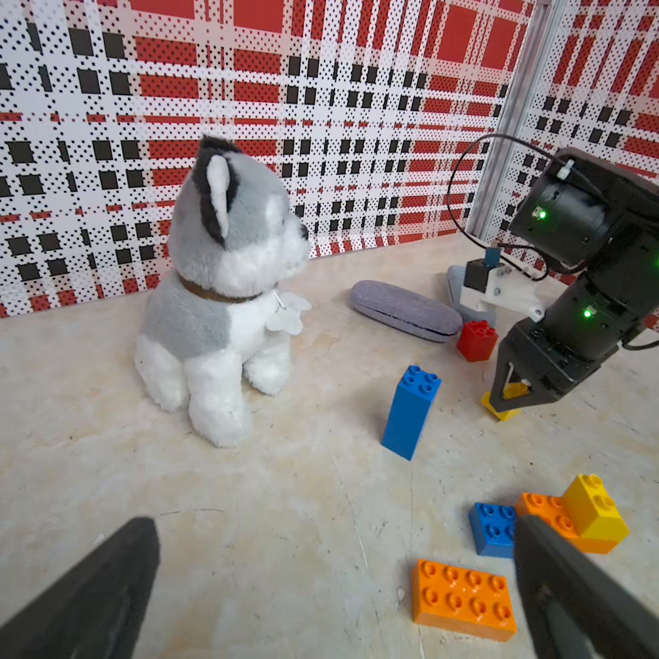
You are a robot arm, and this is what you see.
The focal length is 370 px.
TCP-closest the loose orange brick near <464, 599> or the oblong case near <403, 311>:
loose orange brick
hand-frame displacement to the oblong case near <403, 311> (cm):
right 9.7 / down 12.1 / forward 39.0
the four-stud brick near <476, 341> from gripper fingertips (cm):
41.8
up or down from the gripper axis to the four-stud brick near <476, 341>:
down
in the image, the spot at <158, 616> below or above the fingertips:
below
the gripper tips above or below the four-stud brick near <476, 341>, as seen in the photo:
below
